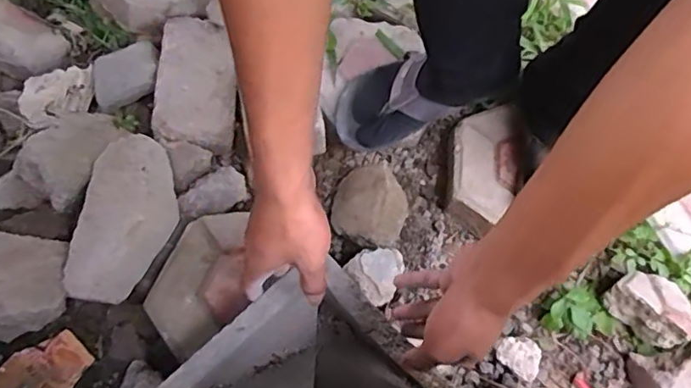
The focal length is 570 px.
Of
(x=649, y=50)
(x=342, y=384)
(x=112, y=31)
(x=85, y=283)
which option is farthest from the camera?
(x=112, y=31)

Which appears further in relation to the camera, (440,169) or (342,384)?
(440,169)

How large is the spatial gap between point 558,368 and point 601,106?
472 millimetres

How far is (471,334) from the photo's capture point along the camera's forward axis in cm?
40.6

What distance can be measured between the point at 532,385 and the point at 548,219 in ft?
1.337

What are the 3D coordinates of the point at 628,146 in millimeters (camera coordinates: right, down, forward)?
(138, -24, 282)

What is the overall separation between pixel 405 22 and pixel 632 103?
0.617 m

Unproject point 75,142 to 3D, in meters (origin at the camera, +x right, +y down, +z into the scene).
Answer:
(-0.340, -0.065, 0.713)

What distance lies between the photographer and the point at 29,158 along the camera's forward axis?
70.8 cm

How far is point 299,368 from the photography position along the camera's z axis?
1.782ft

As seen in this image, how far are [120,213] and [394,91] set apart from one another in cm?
36.0

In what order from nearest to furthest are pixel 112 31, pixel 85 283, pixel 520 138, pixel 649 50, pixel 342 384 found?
pixel 649 50 < pixel 342 384 < pixel 85 283 < pixel 520 138 < pixel 112 31

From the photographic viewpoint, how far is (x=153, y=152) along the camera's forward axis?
670 mm

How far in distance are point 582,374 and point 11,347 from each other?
2.161ft

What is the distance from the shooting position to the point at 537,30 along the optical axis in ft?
2.833

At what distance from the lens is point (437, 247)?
727 millimetres

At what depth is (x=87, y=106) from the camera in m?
0.778

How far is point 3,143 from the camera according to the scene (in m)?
0.791

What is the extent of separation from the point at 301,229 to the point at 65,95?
0.521 m

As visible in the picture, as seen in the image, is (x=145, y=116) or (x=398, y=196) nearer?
(x=398, y=196)

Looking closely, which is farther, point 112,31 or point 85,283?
point 112,31

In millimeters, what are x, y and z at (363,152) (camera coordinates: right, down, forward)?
(24, -57, 769)

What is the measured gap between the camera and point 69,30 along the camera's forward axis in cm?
82.3
